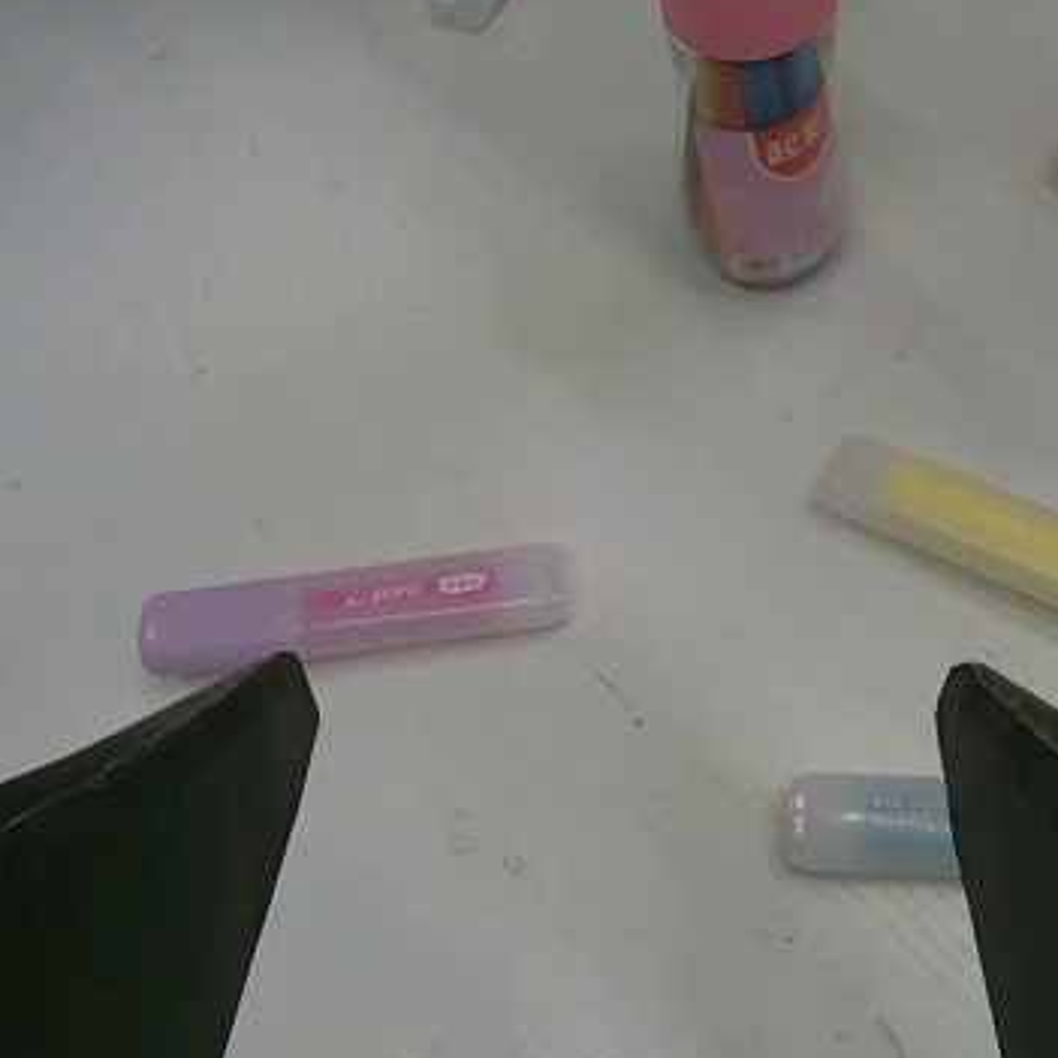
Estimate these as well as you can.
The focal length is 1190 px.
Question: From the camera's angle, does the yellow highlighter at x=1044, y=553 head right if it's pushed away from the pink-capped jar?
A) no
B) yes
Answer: B

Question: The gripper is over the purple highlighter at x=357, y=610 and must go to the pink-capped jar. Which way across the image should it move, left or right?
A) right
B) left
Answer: A

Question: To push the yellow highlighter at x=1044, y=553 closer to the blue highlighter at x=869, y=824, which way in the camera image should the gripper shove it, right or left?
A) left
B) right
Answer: A

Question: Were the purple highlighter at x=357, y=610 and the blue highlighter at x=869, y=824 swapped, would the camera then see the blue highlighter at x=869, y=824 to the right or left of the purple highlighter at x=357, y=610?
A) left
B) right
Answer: A

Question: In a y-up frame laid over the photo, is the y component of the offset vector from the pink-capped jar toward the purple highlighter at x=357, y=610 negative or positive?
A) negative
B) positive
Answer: A

